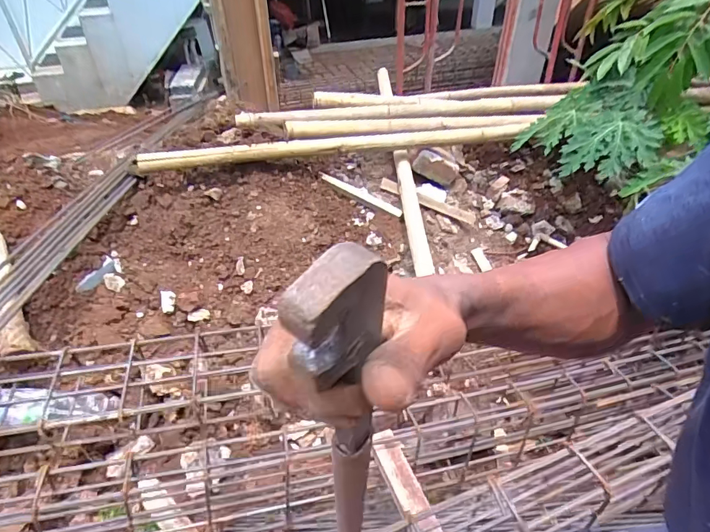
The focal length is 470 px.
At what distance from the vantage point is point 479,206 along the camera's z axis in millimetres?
1823

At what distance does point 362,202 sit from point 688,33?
1039mm

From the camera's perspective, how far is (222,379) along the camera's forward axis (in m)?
1.300

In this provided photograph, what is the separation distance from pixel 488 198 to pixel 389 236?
494 mm

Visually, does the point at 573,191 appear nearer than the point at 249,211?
No

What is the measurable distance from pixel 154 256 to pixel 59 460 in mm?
633

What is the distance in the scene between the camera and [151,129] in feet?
7.465

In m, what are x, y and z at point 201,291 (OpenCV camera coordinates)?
(-0.481, 0.079, 1.472)

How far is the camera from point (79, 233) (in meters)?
1.454

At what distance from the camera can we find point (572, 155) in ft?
4.551

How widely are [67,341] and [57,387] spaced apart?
136mm

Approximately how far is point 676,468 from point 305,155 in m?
1.496

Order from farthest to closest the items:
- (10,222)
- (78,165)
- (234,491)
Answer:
(78,165)
(10,222)
(234,491)

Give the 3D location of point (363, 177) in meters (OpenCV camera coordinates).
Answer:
(0.033, -0.329, 1.753)

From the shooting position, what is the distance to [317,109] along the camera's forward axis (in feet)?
5.850

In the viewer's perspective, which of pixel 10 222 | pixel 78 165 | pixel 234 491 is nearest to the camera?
pixel 234 491

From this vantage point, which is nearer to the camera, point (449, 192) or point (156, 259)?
point (156, 259)

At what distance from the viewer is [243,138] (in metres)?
1.603

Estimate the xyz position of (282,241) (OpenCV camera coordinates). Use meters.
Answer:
(-0.241, -0.080, 1.579)

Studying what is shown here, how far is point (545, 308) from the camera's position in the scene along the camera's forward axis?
0.309 metres

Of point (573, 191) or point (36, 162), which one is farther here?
point (573, 191)

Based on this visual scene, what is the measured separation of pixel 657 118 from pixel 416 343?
148.6 centimetres

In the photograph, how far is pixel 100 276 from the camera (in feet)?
4.680
